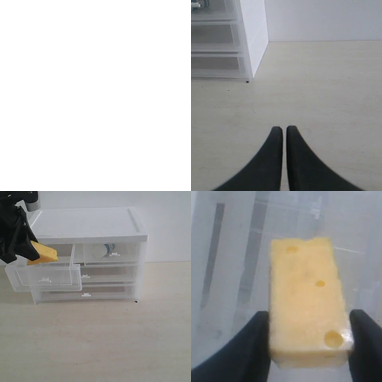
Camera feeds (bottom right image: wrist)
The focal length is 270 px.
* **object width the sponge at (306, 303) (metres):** 0.03
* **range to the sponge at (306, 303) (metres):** 0.12
